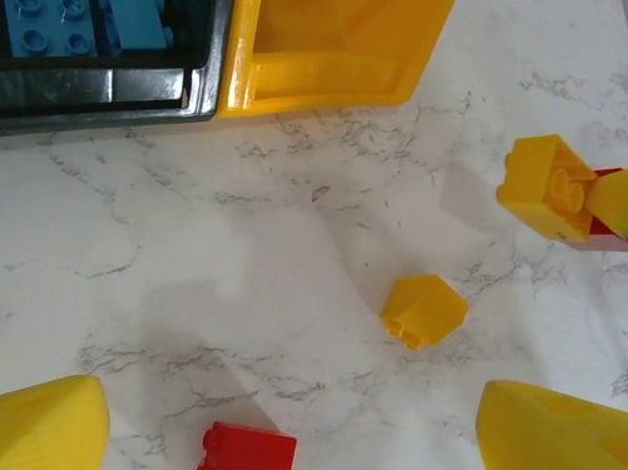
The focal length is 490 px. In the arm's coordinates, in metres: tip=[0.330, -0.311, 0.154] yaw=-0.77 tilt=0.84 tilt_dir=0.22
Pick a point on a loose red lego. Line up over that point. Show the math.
Loose red lego: pixel (248, 464)
Going straight down, the gripper lands at: (126, 361)
Gap right in the image ≈ 0.053 m
Gap up in the image ≈ -0.046 m
Image right, in the arm's axes = (cos(yaw), sin(yaw)) = (cos(-0.77), sin(-0.77)) = (0.718, -0.696)
Image up, in the arm's axes = (-sin(yaw), cos(yaw)) = (0.696, 0.718)
Move = gap right × image right + gap up × image up = 0.053 × (0.718, -0.696) + (-0.046) × (0.696, 0.718) = (0.006, -0.070) m
Goal = tip + move = (0.330, -0.311) + (0.006, -0.070) = (0.336, -0.381) m
Distance to move = √(0.006² + (-0.070)²) = 0.070 m
Lined up before moving (within 0.02 m)? 0.070 ≥ 0.02, so no
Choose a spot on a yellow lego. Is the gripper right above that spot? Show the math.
Yellow lego: pixel (549, 186)
Going straight down, the gripper lands at: (126, 361)
Gap right in the image ≈ 0.147 m
Gap up in the image ≈ 0.076 m
Image right, in the arm's axes = (cos(yaw), sin(yaw)) = (cos(-0.77), sin(-0.77)) = (0.718, -0.696)
Image up, in the arm's axes = (-sin(yaw), cos(yaw)) = (0.696, 0.718)
Move = gap right × image right + gap up × image up = 0.147 × (0.718, -0.696) + 0.076 × (0.696, 0.718) = (0.158, -0.048) m
Goal = tip + move = (0.330, -0.311) + (0.158, -0.048) = (0.488, -0.359) m
Distance to move = √(0.158² + (-0.048)²) = 0.165 m
Lined up (within 0.02 m)? 0.165 ≥ 0.02, so no
